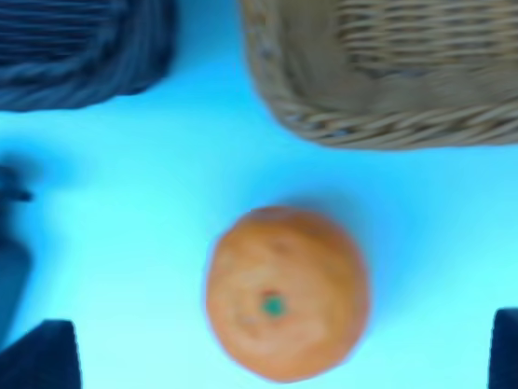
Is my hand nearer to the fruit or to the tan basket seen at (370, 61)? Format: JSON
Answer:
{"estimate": "fruit"}
